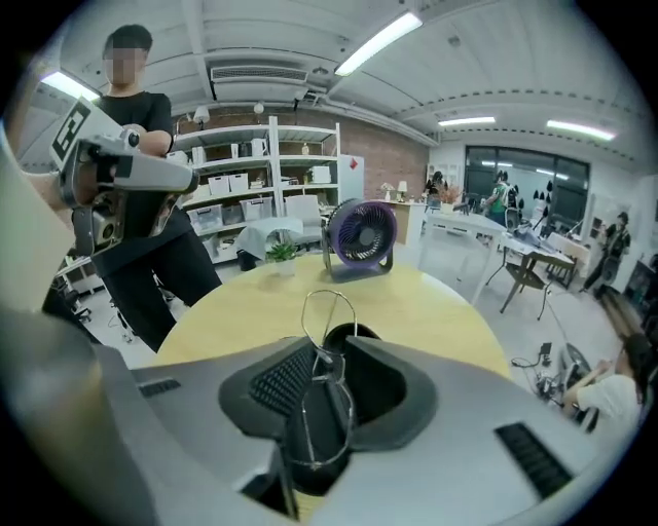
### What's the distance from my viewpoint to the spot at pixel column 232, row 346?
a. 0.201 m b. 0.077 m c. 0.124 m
a

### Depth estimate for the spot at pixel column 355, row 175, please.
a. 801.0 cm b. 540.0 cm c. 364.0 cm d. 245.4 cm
d

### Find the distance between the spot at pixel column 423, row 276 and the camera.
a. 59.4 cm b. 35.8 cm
b

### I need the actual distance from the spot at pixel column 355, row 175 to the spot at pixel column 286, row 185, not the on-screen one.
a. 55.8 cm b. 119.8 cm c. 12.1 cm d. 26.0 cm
b

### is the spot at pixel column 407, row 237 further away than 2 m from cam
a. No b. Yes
b

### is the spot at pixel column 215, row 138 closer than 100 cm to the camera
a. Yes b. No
b

